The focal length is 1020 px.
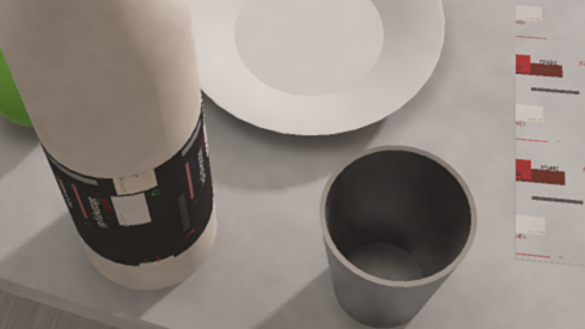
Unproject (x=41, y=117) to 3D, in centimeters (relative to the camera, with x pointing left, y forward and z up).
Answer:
(11.6, 46.5, 2.2)

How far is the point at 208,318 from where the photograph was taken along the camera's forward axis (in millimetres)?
630

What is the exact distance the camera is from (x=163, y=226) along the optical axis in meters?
0.563

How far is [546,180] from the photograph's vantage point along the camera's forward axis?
2.225 ft

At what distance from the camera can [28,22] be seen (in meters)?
0.421

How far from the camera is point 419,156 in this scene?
57.0cm

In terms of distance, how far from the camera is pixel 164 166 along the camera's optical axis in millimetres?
509

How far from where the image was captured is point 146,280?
623mm

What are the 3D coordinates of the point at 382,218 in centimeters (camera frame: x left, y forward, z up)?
(-5.5, 62.8, -3.3)

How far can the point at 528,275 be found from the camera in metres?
0.647

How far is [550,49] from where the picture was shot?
0.726 meters

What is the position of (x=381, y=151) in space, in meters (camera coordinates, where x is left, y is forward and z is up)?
(-0.049, 0.569, 0.007)
